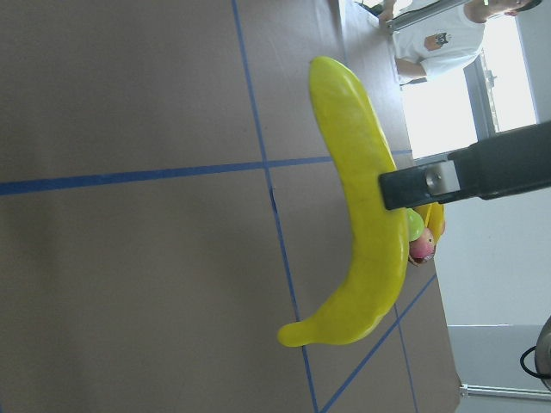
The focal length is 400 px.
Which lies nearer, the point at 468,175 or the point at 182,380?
the point at 468,175

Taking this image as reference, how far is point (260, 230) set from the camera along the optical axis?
570 mm

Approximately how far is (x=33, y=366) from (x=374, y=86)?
978 millimetres

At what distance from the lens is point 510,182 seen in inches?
7.57

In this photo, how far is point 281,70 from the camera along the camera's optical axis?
68.7 cm

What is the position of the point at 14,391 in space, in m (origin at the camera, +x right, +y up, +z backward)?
(-0.196, -0.137, -0.297)

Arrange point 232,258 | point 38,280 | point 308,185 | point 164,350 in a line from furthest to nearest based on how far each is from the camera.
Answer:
point 308,185, point 232,258, point 164,350, point 38,280

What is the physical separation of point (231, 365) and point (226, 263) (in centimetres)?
12.2

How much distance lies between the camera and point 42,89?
350 millimetres

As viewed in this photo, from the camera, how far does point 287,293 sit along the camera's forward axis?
0.601 meters

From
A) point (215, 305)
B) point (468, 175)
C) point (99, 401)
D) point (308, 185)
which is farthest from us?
point (308, 185)

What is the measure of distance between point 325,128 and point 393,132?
0.959 m

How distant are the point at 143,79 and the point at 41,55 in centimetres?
10.8

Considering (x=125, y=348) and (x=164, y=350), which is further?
(x=164, y=350)

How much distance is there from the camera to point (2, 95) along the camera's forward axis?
322 mm

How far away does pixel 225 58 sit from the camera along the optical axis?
22.23 inches

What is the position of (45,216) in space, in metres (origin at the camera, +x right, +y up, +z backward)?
(-0.194, -0.007, -0.336)

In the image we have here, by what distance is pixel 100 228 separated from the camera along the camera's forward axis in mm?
374

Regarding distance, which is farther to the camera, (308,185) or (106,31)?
(308,185)

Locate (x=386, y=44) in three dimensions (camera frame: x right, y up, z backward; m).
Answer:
(0.334, 0.495, -1.206)

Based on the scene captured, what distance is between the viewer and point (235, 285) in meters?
0.511

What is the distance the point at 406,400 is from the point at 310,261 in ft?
1.617

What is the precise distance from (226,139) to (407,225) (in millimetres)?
349
